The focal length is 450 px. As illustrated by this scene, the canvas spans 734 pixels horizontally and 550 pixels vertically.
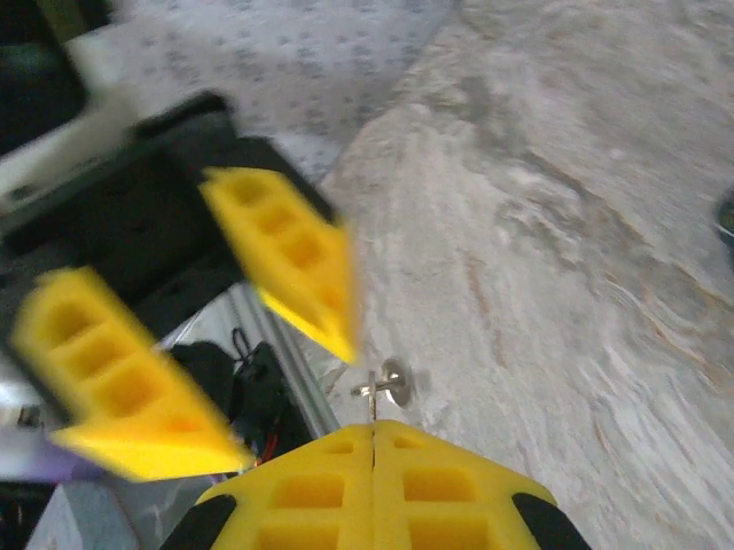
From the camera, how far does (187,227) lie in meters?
0.154

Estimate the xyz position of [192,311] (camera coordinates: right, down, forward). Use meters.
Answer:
(-0.067, 0.014, 0.170)

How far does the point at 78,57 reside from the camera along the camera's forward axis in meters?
0.108

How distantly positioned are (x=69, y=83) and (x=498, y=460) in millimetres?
349

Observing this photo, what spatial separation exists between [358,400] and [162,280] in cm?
33.6

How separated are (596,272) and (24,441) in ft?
2.749

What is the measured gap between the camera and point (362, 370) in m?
0.473

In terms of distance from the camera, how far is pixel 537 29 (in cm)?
50.3

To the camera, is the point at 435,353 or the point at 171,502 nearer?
the point at 435,353

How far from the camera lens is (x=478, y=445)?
0.359 meters

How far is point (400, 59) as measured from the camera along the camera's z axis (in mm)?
703

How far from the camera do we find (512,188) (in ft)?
1.438

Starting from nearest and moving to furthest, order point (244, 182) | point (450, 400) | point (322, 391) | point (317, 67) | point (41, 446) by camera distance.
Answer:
1. point (244, 182)
2. point (450, 400)
3. point (322, 391)
4. point (317, 67)
5. point (41, 446)

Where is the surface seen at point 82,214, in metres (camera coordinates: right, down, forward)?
(-0.082, -0.017, 0.127)

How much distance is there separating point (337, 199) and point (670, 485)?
0.485 metres

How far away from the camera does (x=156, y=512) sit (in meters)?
0.611

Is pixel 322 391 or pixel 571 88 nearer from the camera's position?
pixel 571 88

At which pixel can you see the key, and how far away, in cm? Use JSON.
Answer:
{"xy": [384, 386], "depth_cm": 44.1}
